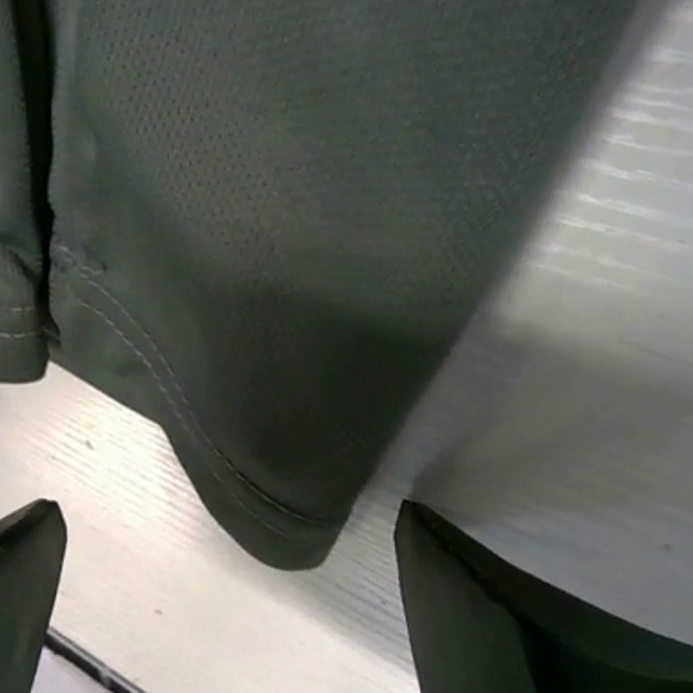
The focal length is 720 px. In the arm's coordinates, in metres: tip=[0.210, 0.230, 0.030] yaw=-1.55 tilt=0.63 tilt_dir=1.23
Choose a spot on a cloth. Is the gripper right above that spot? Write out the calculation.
Cloth: at (242, 204)
Spot straight below the gripper: (243, 504)
Gap right in the picture: about 0.002 m
Gap up in the picture: about 0.066 m
Picture right, in the arm's axes = (cos(yaw), sin(yaw)) = (cos(-1.55), sin(-1.55)) = (0.021, -1.000)
Picture up, in the arm's axes = (-sin(yaw), cos(yaw)) = (1.000, 0.021)
Move = gap right * picture right + gap up * picture up = 0.002 * (0.021, -1.000) + 0.066 * (1.000, 0.021) = (0.066, -0.001) m
Goal = tip + move = (0.210, 0.230) + (0.066, -0.001) = (0.276, 0.229) m
Distance to move = sqrt(0.066^2 + (-0.001)^2) = 0.066 m
Lined up (within 0.02 m)? 0.066 >= 0.02, so no
